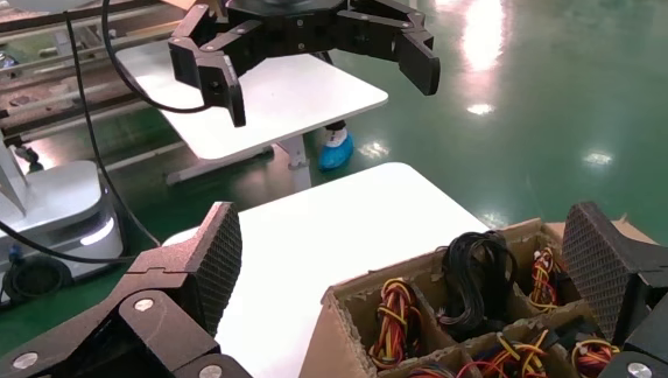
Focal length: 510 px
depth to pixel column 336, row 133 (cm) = 243
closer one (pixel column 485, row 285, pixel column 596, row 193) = pixel column 485, row 285
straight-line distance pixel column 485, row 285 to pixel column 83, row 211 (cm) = 148
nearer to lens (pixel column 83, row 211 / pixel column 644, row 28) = pixel column 83, row 211
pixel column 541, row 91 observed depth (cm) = 286
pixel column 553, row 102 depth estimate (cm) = 273
